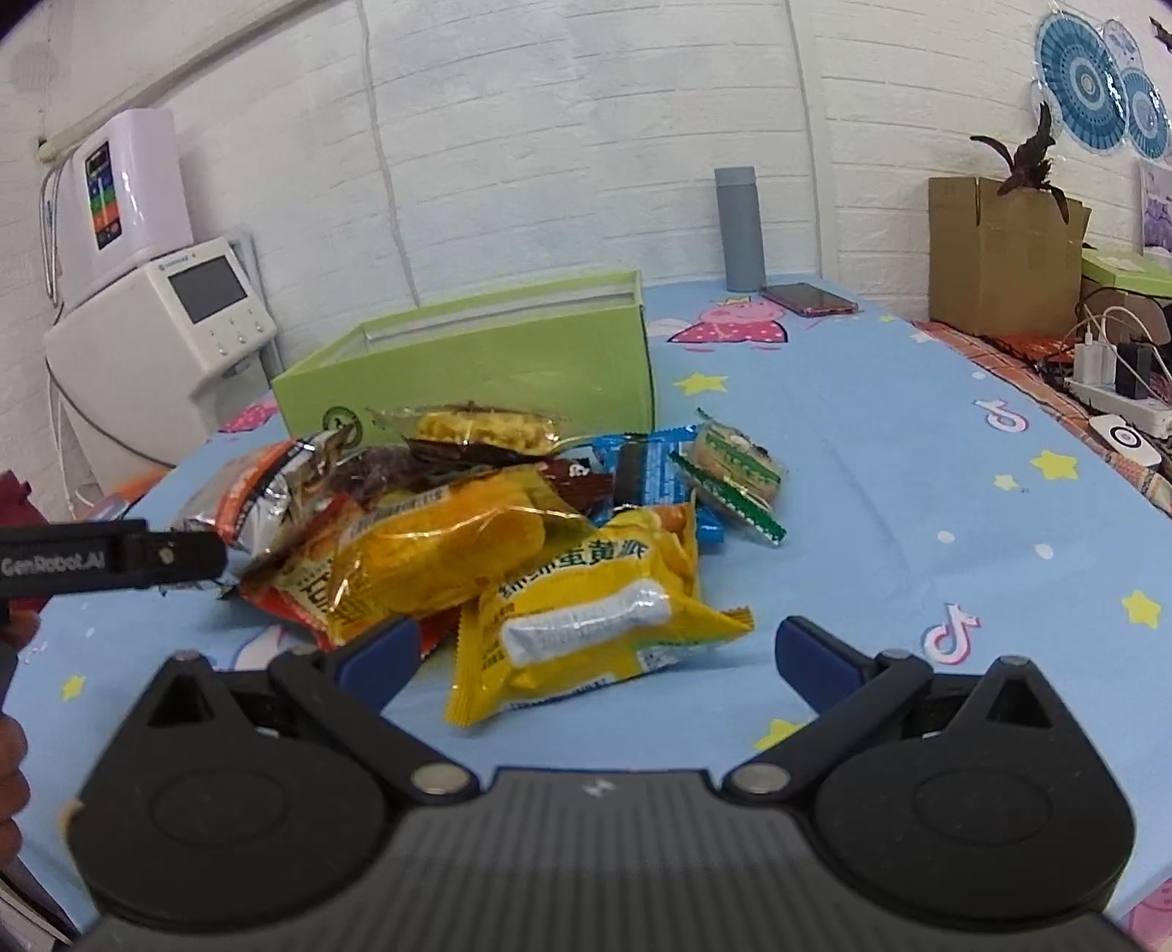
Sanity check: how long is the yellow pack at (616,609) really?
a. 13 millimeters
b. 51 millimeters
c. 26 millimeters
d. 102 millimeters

d

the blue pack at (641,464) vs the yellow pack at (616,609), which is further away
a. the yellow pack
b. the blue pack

b

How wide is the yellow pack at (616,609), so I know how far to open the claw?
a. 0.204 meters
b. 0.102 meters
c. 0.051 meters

c

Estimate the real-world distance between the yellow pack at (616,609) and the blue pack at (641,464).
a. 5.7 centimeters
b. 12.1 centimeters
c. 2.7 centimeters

b

